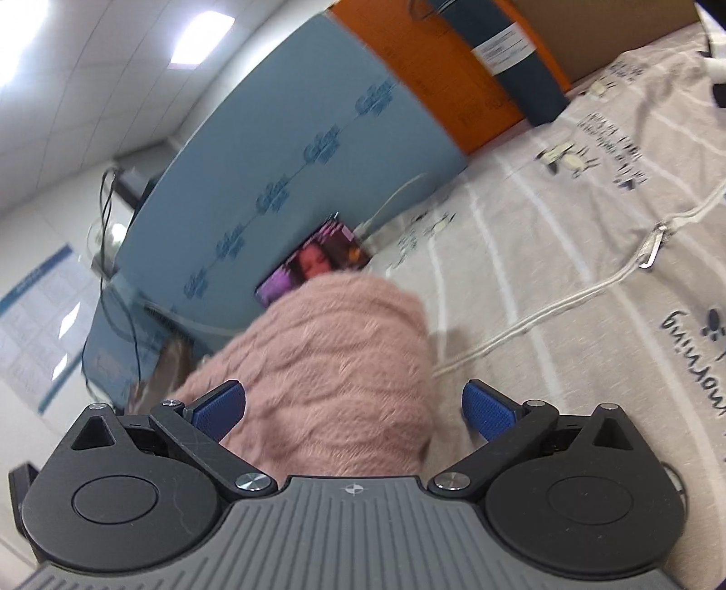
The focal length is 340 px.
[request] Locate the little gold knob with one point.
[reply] This photo doesn't show any little gold knob.
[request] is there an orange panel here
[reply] yes
